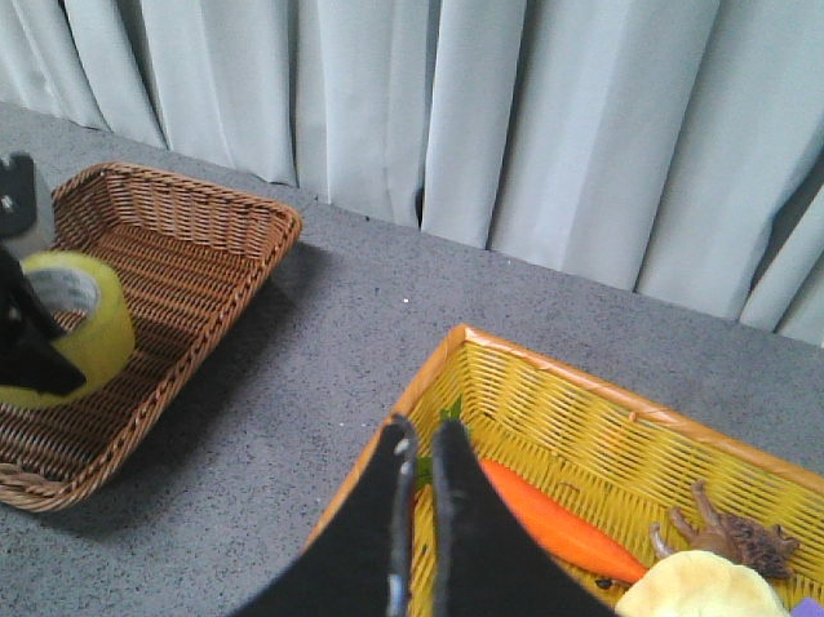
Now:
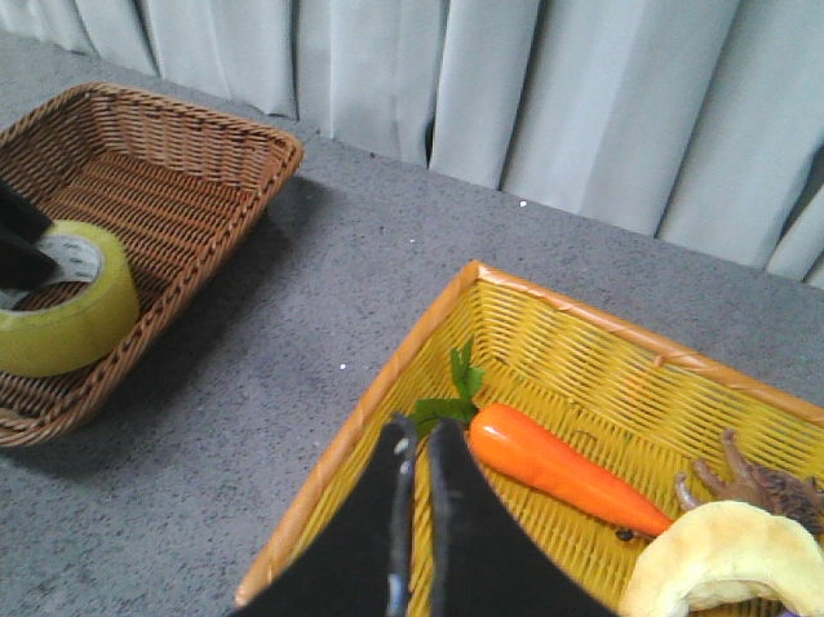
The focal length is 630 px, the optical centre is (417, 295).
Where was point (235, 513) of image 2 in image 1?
[244, 567]
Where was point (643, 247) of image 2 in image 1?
[623, 301]
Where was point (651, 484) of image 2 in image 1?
[630, 533]
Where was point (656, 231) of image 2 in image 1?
[635, 286]
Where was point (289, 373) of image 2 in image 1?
[292, 432]
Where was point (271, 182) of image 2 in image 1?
[274, 253]
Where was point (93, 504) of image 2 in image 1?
[114, 561]
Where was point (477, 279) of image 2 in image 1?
[464, 341]
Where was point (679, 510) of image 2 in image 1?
[655, 558]
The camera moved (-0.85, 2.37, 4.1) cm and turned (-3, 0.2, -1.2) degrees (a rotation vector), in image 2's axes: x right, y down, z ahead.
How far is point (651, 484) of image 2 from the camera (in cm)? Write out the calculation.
Match in image 1: (630, 533)
Lens distortion: small
Corrected for the turn = (630, 533) rotated by (3, -0.2, 1.2) degrees = (619, 500)
Disparity in x = 619 - 651 = -32 px
Pixels from centre = 619 - 417 = 202 px
Depth = (focal length * move right - pixels from centre * move ahead) / disparity = (630 * (-0.85) - 202 * 4.1) / (-32) = (-535.5 - 828.2) / (-32) = -1363.7 / (-32) = 42.6 cm
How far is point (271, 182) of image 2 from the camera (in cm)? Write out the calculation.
Match in image 1: (274, 253)
Lens distortion: small
Corrected for the turn = (274, 253) rotated by (3, -0.2, 1.2) degrees = (272, 217)
Disparity in y = 217 - 182 = 35 px
Pixels from centre = 217 - 295 = -78 px
Depth = (focal length * move down - pixels from centre * move ahead) / disparity = (630 * 2.37 - (-78) * 4.1) / 35 = (1493.1 - (-319.8)) / 35 = 1812.9 / 35 = 51.8 cm
